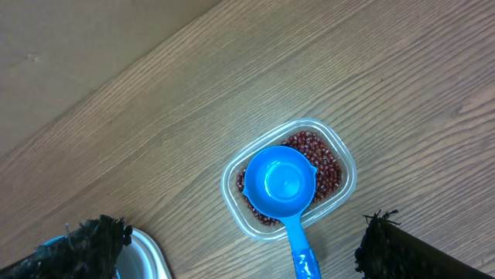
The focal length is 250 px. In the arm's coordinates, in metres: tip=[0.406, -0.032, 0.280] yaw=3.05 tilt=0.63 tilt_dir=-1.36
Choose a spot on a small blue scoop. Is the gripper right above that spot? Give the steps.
Small blue scoop: pixel (281, 171)
Spot straight below the gripper: (284, 197)
Error right in the picture ≈ -0.004 m
Error up in the picture ≈ 0.033 m
Picture right, in the arm's axes = (cos(yaw), sin(yaw)) = (cos(3.05), sin(3.05)) = (-0.996, 0.091)
Picture up, in the arm's axes = (-sin(yaw), cos(yaw)) = (-0.091, -0.996)
Move = error right × picture right + error up × picture up = -0.004 × (-0.996, 0.091) + 0.033 × (-0.091, -0.996) = (0.001, -0.033) m
New position = tip + move = (0.406, -0.032) + (0.001, -0.033) = (0.407, -0.065) m
Distance to move = √(0.001² + (-0.033)²) = 0.033 m
Lined up (within 0.02 m)? 0.033 ≥ 0.02, so no
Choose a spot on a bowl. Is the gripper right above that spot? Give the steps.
Bowl: pixel (261, 232)
Spot straight below the gripper: (284, 197)
Error right in the picture ≈ -0.027 m
Error up in the picture ≈ -0.042 m
Picture right, in the arm's axes = (cos(yaw), sin(yaw)) = (cos(3.05), sin(3.05)) = (-0.996, 0.091)
Picture up, in the arm's axes = (-sin(yaw), cos(yaw)) = (-0.091, -0.996)
Move = error right × picture right + error up × picture up = -0.027 × (-0.996, 0.091) + (-0.042) × (-0.091, -0.996) = (0.031, 0.039) m
New position = tip + move = (0.406, -0.032) + (0.031, 0.039) = (0.437, 0.007) m
Distance to move = √(0.031² + 0.039²) = 0.050 m
Lined up (within 0.02 m)? 0.050 ≥ 0.02, so no
